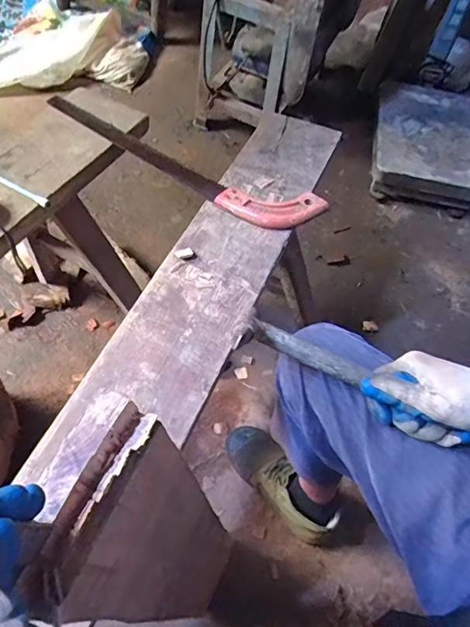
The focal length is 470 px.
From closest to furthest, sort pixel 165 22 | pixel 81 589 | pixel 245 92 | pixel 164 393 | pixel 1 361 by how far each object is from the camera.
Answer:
pixel 81 589, pixel 164 393, pixel 1 361, pixel 245 92, pixel 165 22

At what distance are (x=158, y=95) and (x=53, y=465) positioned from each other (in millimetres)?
1560

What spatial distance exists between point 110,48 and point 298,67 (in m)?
0.696

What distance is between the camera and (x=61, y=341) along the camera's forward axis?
108.0 cm

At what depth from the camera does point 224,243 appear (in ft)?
2.084

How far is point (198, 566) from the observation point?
0.564m

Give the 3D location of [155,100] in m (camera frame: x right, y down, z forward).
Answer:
(-0.267, -0.716, 1.578)

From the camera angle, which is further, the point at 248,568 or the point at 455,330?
the point at 455,330

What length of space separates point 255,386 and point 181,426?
0.547 m

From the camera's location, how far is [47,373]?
103.6cm

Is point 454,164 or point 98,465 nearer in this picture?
point 98,465

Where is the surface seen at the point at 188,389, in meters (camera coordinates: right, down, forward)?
(-0.051, 0.085, 0.523)

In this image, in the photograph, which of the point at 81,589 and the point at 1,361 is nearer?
the point at 81,589

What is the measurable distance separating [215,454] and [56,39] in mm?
1394

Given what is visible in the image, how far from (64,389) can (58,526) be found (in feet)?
2.651

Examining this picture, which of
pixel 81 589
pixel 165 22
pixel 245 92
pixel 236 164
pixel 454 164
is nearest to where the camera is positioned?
pixel 81 589

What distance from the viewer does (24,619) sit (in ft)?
0.571

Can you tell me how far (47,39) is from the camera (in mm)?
1497

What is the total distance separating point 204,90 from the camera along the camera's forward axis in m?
1.390

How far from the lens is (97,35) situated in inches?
60.49

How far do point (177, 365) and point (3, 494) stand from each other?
0.341 metres

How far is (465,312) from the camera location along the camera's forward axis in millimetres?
1172

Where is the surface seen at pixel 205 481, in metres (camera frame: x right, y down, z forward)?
(-0.058, 0.326, 0.913)
